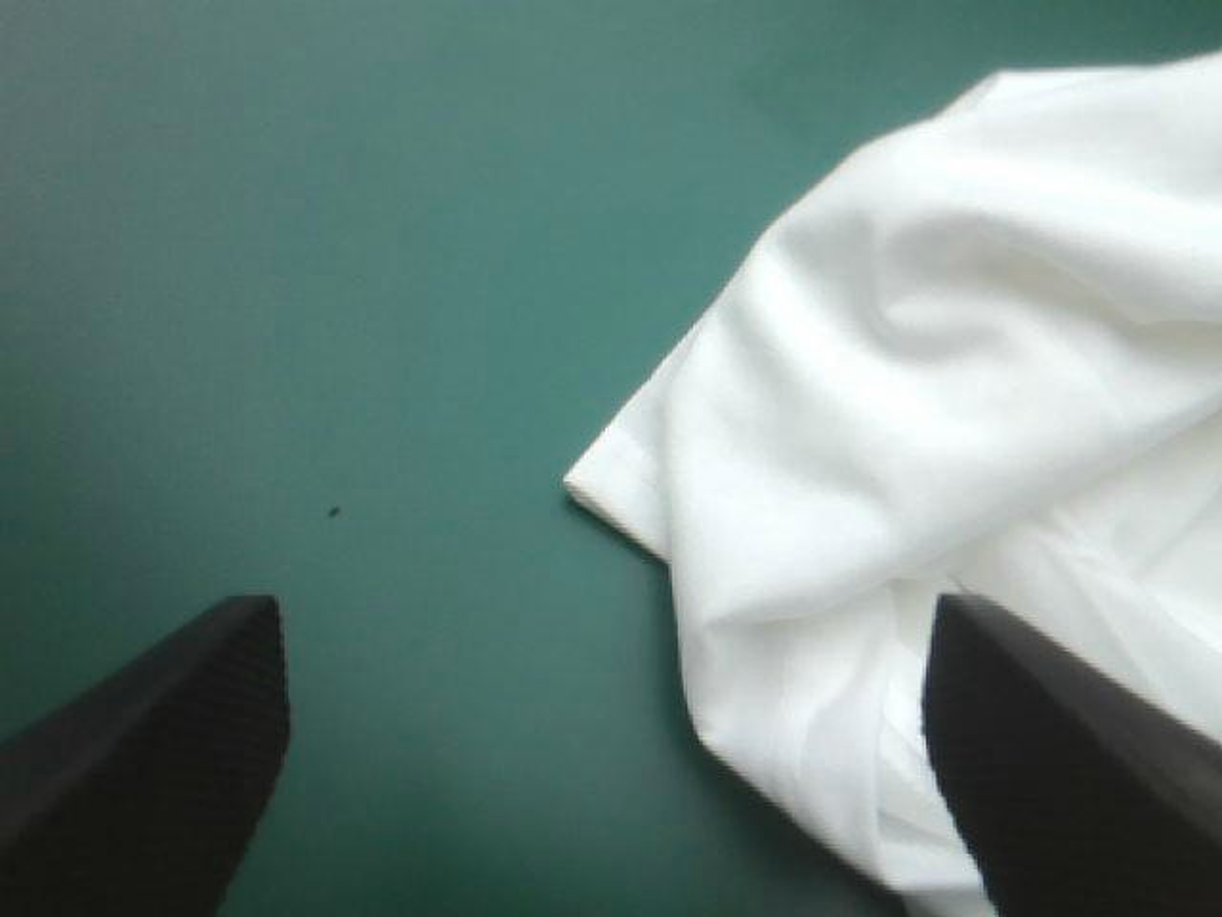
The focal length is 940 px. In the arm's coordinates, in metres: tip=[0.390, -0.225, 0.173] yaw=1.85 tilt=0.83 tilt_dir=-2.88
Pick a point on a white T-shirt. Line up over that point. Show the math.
White T-shirt: at (804, 457)
Where the gripper would land: (607, 757)
Offset right in the image ≈ 0.049 m
Offset up in the image ≈ 0.064 m
Image right, in the arm's axes = (cos(yaw), sin(yaw)) = (cos(1.85), sin(1.85)) = (-0.276, 0.961)
Image up, in the arm's axes = (-sin(yaw), cos(yaw)) = (-0.961, -0.276)
Move = offset right · image right + offset up · image up = 0.049 · (-0.276, 0.961) + 0.064 · (-0.961, -0.276) = (-0.075, 0.029) m
New position = tip + move = (0.390, -0.225) + (-0.075, 0.029) = (0.315, -0.196) m
Length of the move = √((-0.075)² + 0.029²) = 0.080 m
Lined up before moving (within 0.02 m)? 0.080 ≥ 0.02, so no
